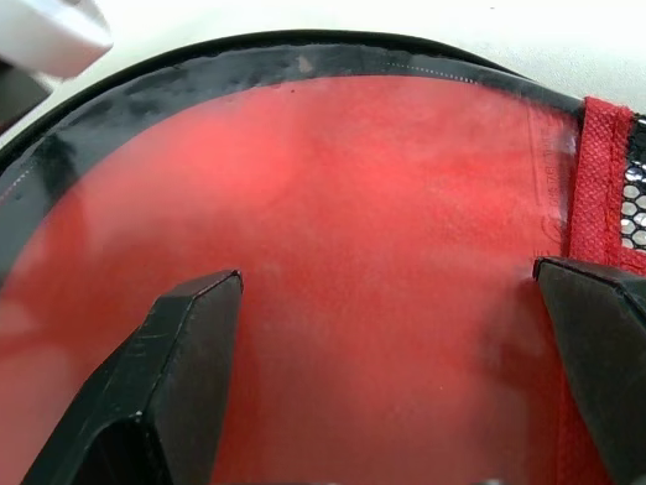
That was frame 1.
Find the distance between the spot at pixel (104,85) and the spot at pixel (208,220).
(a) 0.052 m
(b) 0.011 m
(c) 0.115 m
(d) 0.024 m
(a)
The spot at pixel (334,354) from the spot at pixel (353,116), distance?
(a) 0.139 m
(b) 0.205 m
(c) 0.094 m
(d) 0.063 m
(d)
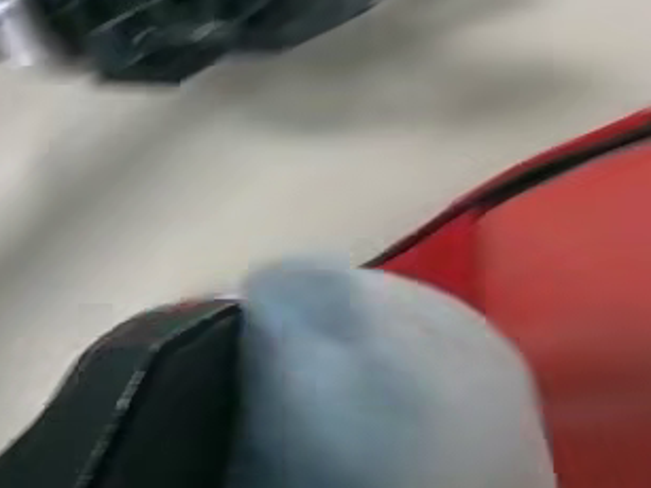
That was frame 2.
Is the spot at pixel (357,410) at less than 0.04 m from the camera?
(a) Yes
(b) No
(b)
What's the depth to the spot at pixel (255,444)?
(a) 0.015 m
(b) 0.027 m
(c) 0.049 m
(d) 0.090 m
(d)
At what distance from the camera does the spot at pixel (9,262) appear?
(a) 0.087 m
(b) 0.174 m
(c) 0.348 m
(c)
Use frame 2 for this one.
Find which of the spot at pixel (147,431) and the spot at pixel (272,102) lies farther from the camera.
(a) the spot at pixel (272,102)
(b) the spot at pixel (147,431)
(a)
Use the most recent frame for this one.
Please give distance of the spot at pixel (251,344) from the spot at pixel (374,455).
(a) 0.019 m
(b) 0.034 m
(a)
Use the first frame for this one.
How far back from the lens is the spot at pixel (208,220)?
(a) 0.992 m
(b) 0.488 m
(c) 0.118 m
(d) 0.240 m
(c)
